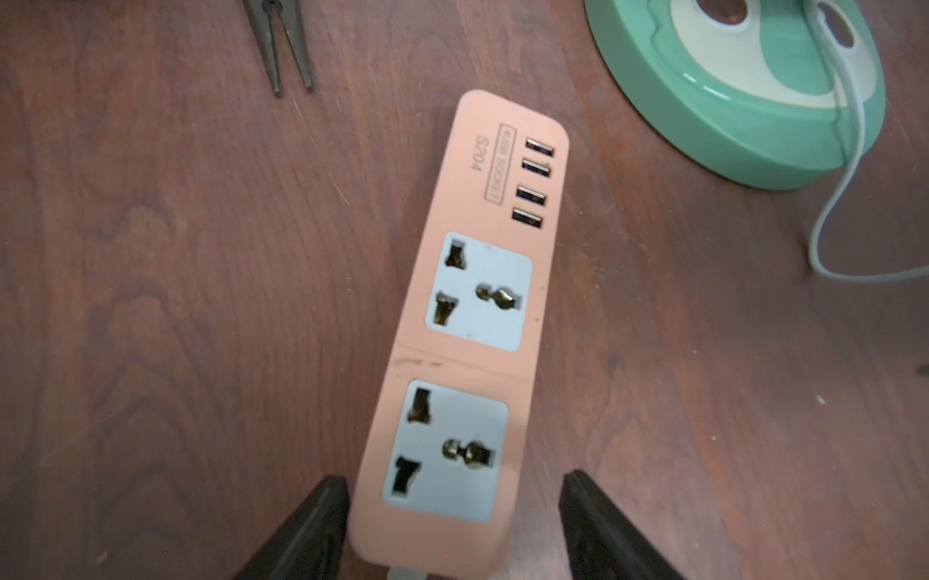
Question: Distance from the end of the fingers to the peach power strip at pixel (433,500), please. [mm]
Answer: 12 mm

